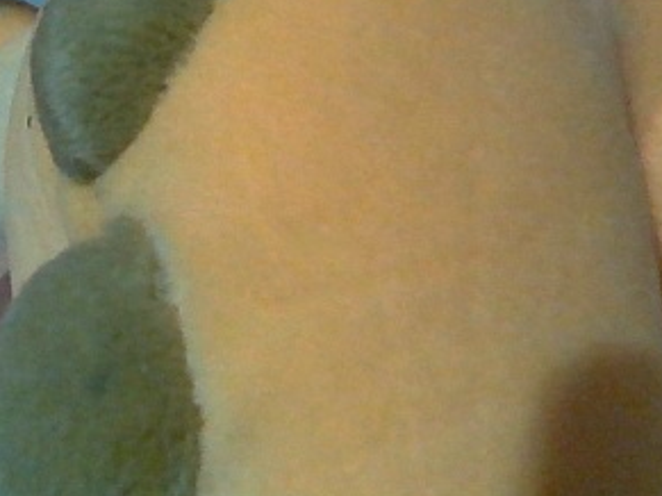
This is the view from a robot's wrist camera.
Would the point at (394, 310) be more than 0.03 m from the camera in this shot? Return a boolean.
true
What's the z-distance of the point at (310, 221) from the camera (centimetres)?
6.4 cm
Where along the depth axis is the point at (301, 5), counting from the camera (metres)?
0.068 m
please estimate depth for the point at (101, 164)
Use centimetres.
6.7 cm
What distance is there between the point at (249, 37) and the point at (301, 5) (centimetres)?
0.5 cm
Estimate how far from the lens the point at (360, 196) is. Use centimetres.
6.5 cm
